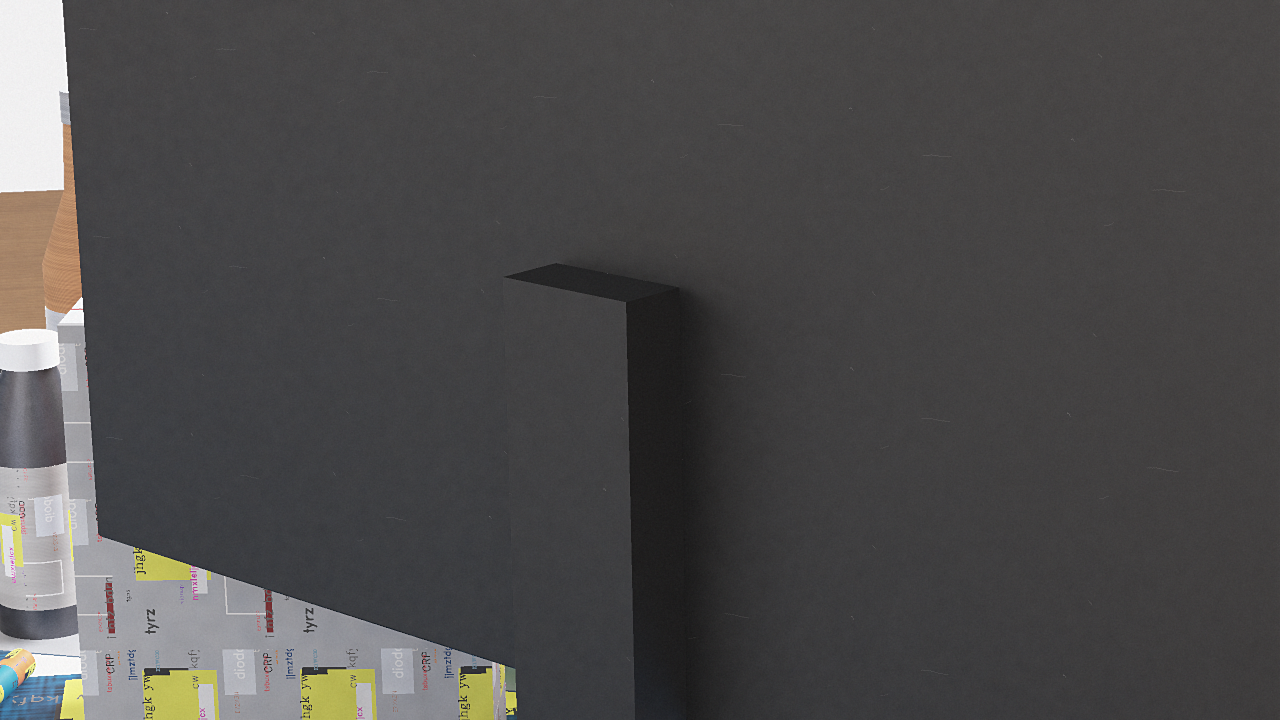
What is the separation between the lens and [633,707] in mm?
1029

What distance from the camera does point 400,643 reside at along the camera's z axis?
131.4 centimetres

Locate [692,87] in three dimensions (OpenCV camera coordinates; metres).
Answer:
(0.016, -0.086, 0.991)

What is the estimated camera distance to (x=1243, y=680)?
893 mm

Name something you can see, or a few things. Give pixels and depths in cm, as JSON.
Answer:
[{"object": "bottle", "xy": [34, 492], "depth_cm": 150.3}]

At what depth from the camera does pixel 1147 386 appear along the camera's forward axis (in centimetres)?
89.5

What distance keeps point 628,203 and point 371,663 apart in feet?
1.186

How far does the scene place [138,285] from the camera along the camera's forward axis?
1.208m

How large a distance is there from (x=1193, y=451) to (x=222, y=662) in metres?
0.551

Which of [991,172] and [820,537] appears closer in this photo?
[991,172]

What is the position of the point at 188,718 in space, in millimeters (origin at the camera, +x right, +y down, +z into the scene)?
(-190, 151, 1326)

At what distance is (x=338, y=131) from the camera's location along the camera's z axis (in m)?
1.110

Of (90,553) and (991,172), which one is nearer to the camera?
(991,172)

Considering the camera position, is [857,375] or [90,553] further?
[90,553]

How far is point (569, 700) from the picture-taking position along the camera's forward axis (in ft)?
3.442

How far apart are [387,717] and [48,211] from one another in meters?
4.655

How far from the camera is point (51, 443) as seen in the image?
1500 mm

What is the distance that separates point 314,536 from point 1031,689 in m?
0.325
